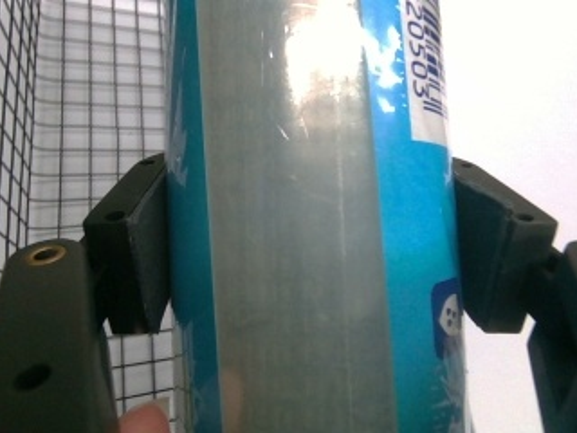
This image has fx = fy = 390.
What's the distance to the point at 383,383 from the camera position (inches)? Maybe 2.7 in.
How much distance separates the camera from the blue can at 296,224 (inches)? It's 2.7 in away.
Along the viewing direction, how far away is the point at 330,242 (inches)? Its depth is about 2.7 in.
How far back from the lens is the point at 392,226 (inches)? Looks like 2.8 in.
How much distance separates the camera from the point at 237,287 (inches)? It's 2.7 in away.
How much greater is the camera distance to the point at 96,85 than to the point at 320,26 (inches)? Approximately 8.6 in.
depth from camera for the point at 496,31
[inches] Roughly 13.4 in from the viewpoint.
